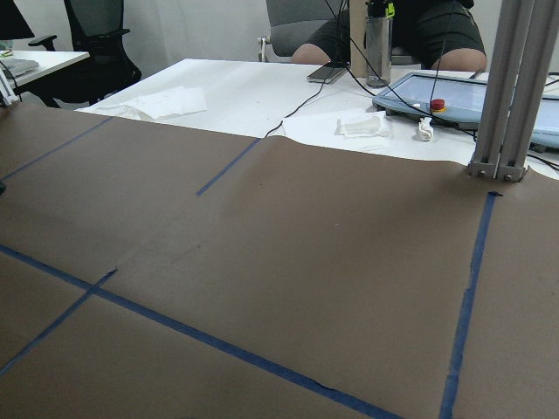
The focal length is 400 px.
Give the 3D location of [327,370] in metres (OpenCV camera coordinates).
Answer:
(0.047, 0.162, 0.402)

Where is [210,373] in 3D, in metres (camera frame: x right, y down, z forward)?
(-0.073, 0.172, 0.420)

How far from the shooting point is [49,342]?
484 mm

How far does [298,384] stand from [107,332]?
0.242m

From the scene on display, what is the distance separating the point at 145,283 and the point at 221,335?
0.146 metres

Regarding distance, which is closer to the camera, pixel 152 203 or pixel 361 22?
pixel 152 203

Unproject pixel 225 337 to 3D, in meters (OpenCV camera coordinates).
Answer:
(-0.061, 0.144, 0.451)

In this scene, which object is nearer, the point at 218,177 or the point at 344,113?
the point at 218,177

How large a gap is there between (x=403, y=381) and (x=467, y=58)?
1.001 m

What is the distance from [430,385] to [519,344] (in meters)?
0.099

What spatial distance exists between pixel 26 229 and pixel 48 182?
0.456 ft

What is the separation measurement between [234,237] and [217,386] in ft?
0.709

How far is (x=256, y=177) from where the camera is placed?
682 millimetres

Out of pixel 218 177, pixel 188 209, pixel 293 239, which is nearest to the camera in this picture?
pixel 293 239

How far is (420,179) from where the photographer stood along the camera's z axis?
605 millimetres

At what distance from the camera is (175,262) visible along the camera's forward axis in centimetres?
55.5

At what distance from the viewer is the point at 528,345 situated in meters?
0.387

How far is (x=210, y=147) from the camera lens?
786 mm

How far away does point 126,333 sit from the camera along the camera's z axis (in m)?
0.476

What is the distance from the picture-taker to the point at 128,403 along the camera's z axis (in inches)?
16.09

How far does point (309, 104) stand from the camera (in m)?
1.088

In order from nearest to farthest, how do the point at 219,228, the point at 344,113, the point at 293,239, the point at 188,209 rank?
1. the point at 293,239
2. the point at 219,228
3. the point at 188,209
4. the point at 344,113
